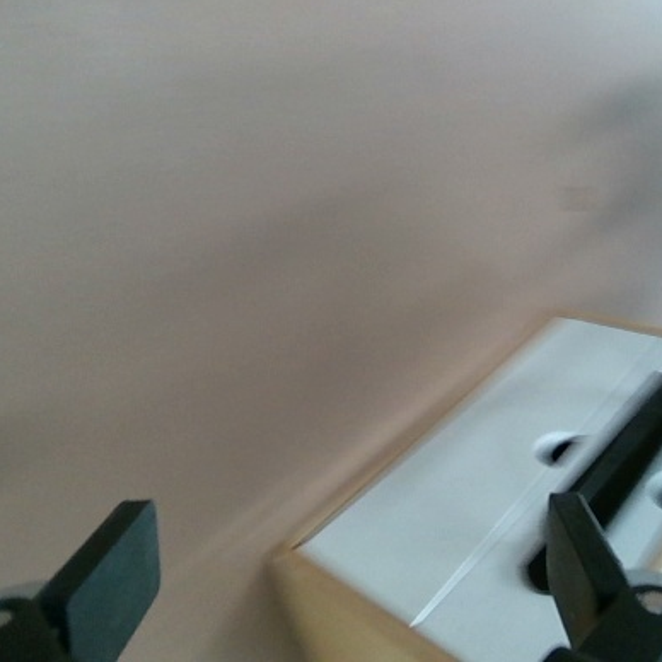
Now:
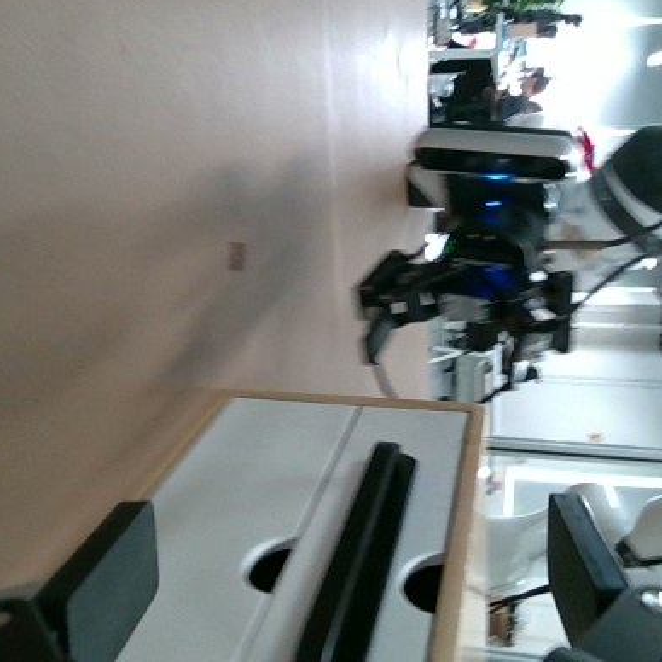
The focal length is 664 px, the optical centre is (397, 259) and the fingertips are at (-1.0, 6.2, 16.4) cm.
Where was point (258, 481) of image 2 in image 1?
[565, 386]
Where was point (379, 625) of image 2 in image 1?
[623, 512]
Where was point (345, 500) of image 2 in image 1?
[626, 414]
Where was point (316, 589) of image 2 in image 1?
[579, 475]
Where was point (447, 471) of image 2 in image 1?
out of view
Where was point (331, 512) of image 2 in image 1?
[613, 422]
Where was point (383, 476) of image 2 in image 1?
[658, 401]
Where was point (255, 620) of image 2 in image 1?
[535, 482]
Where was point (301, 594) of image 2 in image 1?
[570, 475]
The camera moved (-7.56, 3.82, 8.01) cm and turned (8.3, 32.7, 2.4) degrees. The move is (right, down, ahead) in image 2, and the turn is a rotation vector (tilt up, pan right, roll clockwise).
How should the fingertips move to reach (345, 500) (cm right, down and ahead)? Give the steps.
In image 1: (626, 414)
Lens distortion: small
With the camera's turn undone = (626, 414) rotated by (-8.3, -32.7, -2.4) degrees = (245, 514)
Parallax in x = 245 - 345 = -100 px
Pixels from centre = 245 - 397 = -152 px
Depth = (focal length * move right - pixels from centre * move ahead) / parallax = (664 * (-7.56) - (-152) * 8.01) / (-100) = (-5019.84 - (-1217.52)) / (-100) = -3802.32 / (-100) = 38.0 cm
Right of the camera = (x - centre x) * depth / focal length = (345 - 397) * 38.0 / 664 = -3.0 cm
Down from the camera = (y - centre y) * depth / focal length = (500 - 259) * 38.0 / 664 = 13.8 cm
From the fingertips = (right, down, depth) - fingertips = (-3.0, 13.8, 38.0) - (-1.0, 6.2, 16.4) = (-2.0, 7.6, 21.6) cm
If I closed now, would that point be between the fingertips? no
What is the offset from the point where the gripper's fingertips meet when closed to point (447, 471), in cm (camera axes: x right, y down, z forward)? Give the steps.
In image 1: out of view, so can't triangulate
Estimated depth: about 41.0 cm
Right of the camera = (x - centre x) * depth / focal length = (447 - 397) * 41.0 / 664 = 3.1 cm
Down from the camera = (y - centre y) * depth / focal length = (471 - 259) * 41.0 / 664 = 13.1 cm
From the fingertips = (right, down, depth) - fingertips = (3.1, 13.1, 41.0) - (-1.0, 6.2, 16.4) = (4.1, 6.9, 24.6) cm
If I closed now, would that point be between the fingertips? no
